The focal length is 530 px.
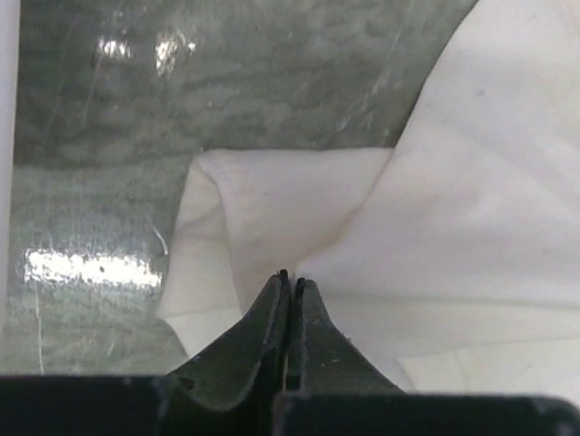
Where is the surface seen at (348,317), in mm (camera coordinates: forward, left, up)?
(209, -24, -40)

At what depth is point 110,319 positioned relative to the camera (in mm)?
201

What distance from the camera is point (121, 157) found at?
7.34 inches

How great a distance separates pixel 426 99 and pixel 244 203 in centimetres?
7.9

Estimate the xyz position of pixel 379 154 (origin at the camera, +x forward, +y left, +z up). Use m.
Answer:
(0.199, -0.034, 0.024)

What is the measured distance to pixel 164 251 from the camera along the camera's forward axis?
0.197 meters

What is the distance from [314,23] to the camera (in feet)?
0.604

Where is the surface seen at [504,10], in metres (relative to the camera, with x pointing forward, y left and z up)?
(0.191, -0.080, 0.077)

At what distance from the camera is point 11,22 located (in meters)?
0.084

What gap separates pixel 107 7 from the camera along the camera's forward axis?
17.4cm

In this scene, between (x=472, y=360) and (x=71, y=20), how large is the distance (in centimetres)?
20.5

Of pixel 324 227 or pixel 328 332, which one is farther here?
pixel 324 227

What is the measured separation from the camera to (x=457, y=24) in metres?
0.191

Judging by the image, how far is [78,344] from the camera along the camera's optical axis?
0.661 feet

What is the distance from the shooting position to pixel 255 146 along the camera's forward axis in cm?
19.2

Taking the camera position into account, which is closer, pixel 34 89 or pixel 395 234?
pixel 34 89

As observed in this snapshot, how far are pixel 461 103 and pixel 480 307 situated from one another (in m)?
0.084

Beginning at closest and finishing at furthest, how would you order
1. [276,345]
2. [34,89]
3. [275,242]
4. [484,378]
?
[276,345] < [34,89] < [275,242] < [484,378]

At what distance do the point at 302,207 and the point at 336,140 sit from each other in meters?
0.028

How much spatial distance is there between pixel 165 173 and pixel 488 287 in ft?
0.445

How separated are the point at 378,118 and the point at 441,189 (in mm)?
38

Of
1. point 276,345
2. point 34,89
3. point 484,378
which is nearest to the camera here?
point 276,345

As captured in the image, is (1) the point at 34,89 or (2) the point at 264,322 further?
(1) the point at 34,89
